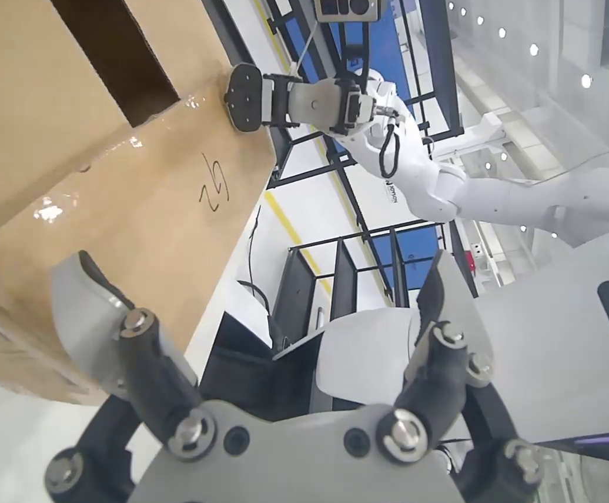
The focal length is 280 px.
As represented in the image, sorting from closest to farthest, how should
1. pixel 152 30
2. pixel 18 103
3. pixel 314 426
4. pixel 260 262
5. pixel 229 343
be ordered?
1. pixel 314 426
2. pixel 18 103
3. pixel 152 30
4. pixel 229 343
5. pixel 260 262

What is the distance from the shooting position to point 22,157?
0.356 feet

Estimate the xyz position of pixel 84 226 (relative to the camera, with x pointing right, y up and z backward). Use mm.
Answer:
(-104, 12, -128)

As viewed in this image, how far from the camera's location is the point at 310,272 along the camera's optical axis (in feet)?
7.082

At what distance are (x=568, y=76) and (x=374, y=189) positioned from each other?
3167 millimetres

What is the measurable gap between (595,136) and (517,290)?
16.355ft

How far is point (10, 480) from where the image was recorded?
18.7cm

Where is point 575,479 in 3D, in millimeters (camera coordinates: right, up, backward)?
(3402, -2862, -3233)

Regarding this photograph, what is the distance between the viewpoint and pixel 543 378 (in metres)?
0.338

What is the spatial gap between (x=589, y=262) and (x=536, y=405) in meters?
0.195

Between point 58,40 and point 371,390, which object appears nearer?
point 58,40

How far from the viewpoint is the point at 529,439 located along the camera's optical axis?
0.361 m

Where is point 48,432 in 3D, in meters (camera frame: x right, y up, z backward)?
(-0.216, -0.154, -0.220)

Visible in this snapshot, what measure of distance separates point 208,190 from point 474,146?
4871 millimetres

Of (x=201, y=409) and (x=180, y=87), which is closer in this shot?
(x=201, y=409)

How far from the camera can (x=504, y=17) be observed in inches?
157.17

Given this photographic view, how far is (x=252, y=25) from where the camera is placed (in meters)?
2.278

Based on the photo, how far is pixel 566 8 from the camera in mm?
3071

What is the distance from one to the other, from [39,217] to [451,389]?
0.516 ft

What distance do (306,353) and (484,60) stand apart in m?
5.975

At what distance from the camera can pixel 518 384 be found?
364 mm

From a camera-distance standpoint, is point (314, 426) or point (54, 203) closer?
point (314, 426)

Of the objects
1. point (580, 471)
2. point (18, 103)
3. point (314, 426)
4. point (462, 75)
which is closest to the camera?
point (314, 426)
